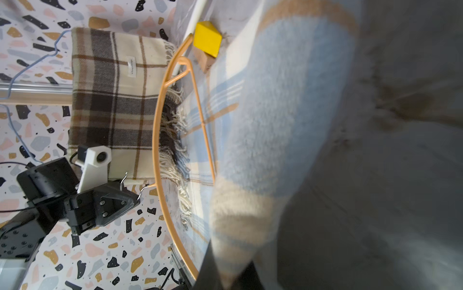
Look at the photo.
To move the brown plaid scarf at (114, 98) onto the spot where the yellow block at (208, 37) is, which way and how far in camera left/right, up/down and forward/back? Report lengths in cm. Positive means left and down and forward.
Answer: -27.7, -2.6, -20.7
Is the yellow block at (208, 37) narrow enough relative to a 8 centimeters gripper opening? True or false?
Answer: true
